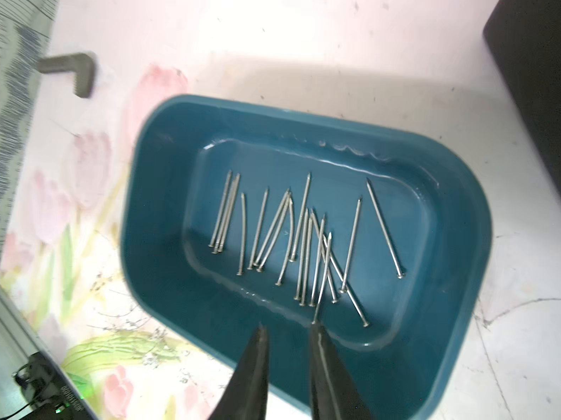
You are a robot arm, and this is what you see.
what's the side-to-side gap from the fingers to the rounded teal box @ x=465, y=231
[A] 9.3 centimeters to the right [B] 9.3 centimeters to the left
A
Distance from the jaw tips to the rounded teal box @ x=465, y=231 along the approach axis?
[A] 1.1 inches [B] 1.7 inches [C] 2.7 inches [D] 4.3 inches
B
